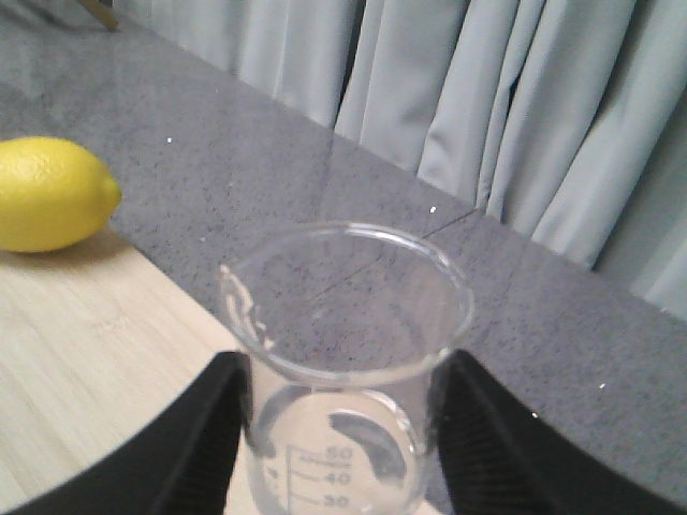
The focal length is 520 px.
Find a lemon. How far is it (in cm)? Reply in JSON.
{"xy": [60, 193], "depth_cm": 27.5}
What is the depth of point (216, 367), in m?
0.104
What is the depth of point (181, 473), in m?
0.072
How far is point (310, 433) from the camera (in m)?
0.095
